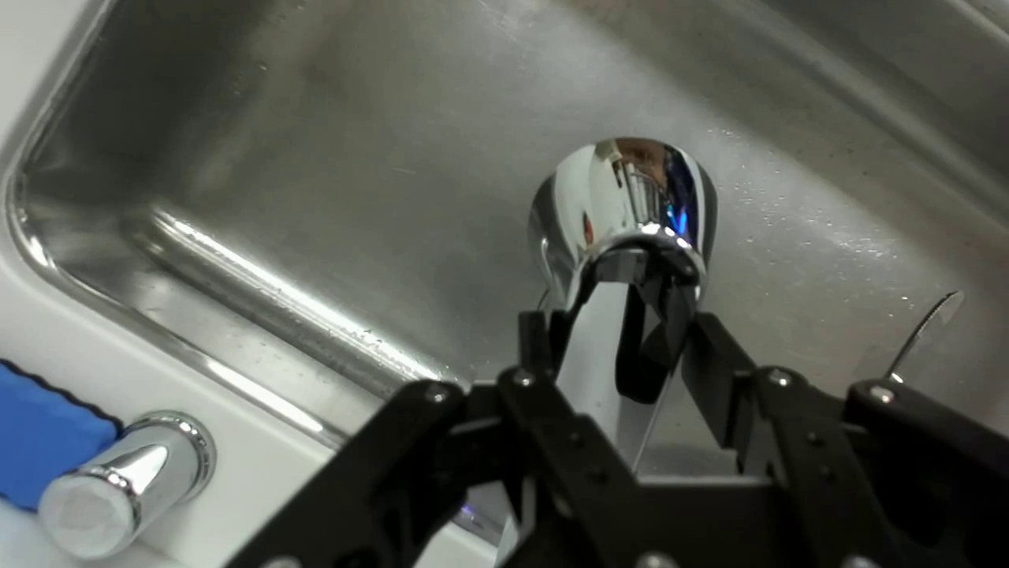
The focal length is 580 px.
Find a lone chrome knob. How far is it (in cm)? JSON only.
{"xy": [126, 484], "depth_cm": 26.6}
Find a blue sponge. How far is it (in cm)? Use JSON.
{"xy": [47, 435], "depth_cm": 30.0}
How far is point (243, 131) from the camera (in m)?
0.453
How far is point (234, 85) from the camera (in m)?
0.445
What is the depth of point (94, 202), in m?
0.392
